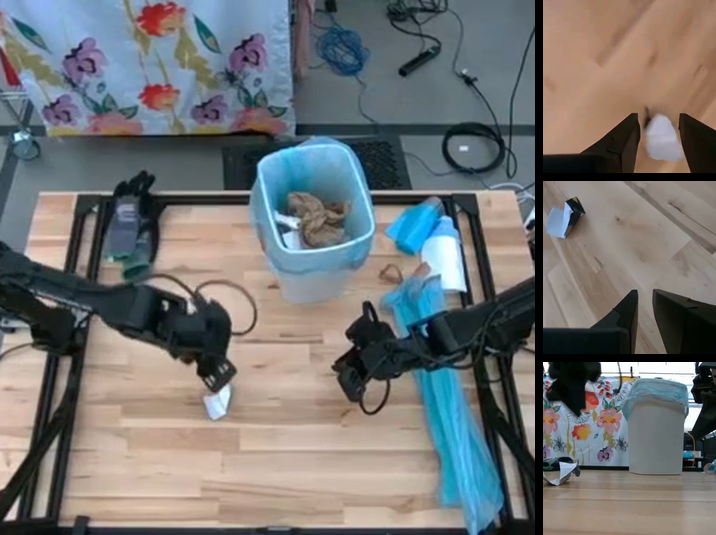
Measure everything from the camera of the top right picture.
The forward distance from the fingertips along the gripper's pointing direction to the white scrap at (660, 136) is 8.8 cm.
